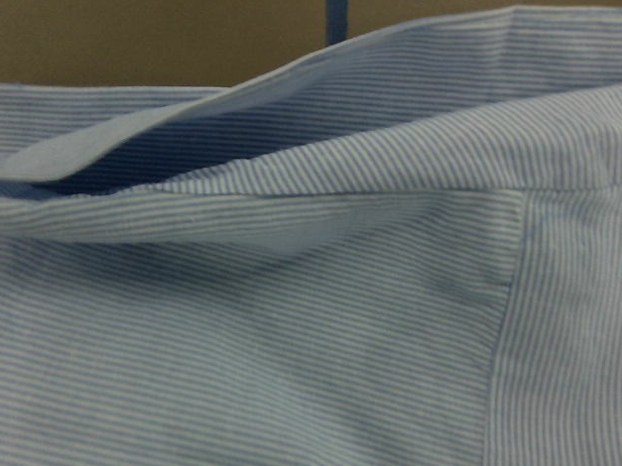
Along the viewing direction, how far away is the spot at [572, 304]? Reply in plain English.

I'd estimate 6.9 inches.

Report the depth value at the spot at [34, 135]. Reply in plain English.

Approximately 7.9 inches.

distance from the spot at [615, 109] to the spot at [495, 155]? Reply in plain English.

About 2.1 inches, straight-line.

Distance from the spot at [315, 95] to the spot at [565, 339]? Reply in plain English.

I'd say 5.4 inches.

